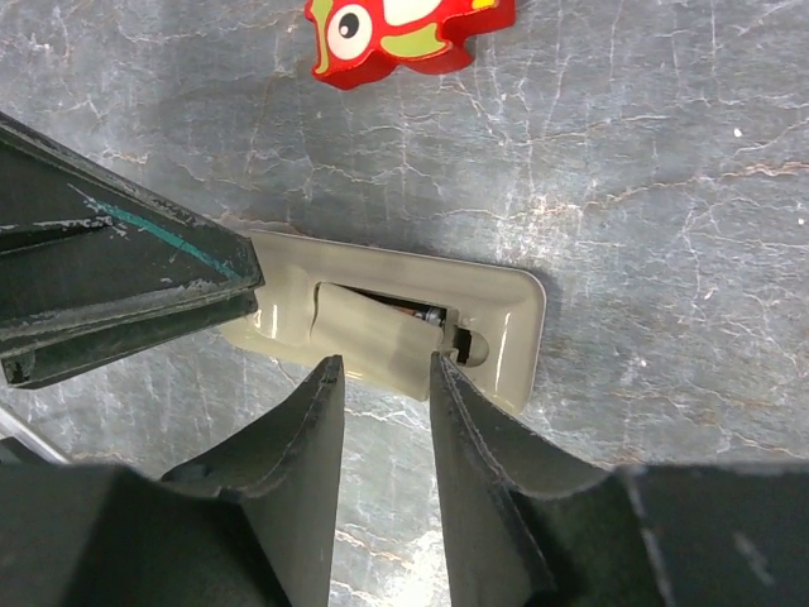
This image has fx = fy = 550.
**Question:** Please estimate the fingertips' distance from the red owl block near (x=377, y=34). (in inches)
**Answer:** approx. 4.3 inches

